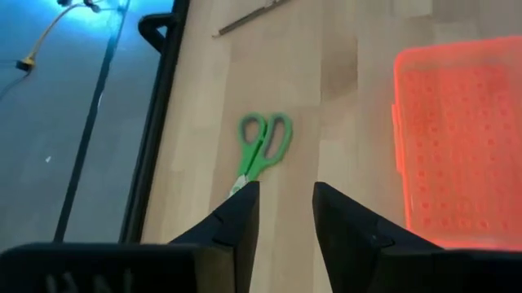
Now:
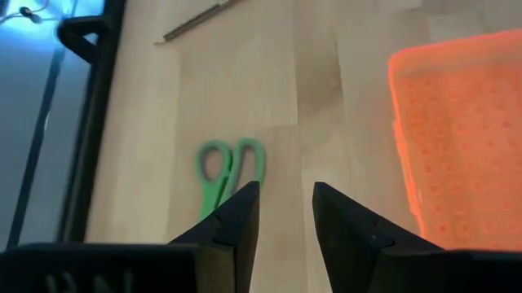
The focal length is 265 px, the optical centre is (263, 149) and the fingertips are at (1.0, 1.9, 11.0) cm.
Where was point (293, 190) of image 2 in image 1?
[311, 155]
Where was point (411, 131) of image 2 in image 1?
[407, 115]
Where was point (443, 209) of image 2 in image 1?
[426, 190]
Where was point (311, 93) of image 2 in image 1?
[332, 81]
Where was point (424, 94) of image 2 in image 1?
[422, 86]
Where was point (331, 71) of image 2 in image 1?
[350, 64]
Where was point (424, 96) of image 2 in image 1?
[422, 88]
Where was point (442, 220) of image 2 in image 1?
[425, 199]
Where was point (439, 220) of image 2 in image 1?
[422, 198]
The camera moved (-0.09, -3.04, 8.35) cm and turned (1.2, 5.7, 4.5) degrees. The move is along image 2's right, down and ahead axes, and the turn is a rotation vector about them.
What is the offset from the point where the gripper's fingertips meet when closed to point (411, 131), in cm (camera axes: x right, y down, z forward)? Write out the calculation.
Same point in image 1: (407, 115)
Lens distortion: small
Corrected for the turn = (407, 115) rotated by (-1.2, -5.7, -4.5) degrees = (371, 112)
Parallax in x = 371 - 411 = -40 px
Pixels from centre = 371 - 263 = 108 px
Depth = (focal length * move right - pixels from centre * move ahead) / parallax = (265 * (-0.09) - 108 * 8.35) / (-40) = (-23.85 - 901.8) / (-40) = -925.65 / (-40) = 23.1 cm
Right of the camera = (x - centre x) * depth / focal length = (411 - 263) * 23.1 / 265 = 12.9 cm
Down from the camera = (y - centre y) * depth / focal length = (131 - 149) * 23.1 / 265 = -1.6 cm
From the fingertips = (right, down, depth) - fingertips = (12.9, -1.6, 23.1) - (1.0, 1.9, 11.0) = (11.9, -3.5, 12.1) cm
Between the fingers? no
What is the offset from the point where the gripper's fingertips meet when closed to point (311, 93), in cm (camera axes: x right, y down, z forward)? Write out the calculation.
Same point in image 1: (332, 81)
Lens distortion: small, but the point shifts too little to triangulate reliably
Depth ~ 28.0 cm
Right of the camera ~ 5.2 cm
Down from the camera ~ -6.0 cm
From the fingertips = (right, down, depth) - fingertips = (5.2, -6.0, 28.0) - (1.0, 1.9, 11.0) = (4.2, -7.9, 17.0) cm
Between the fingers? no
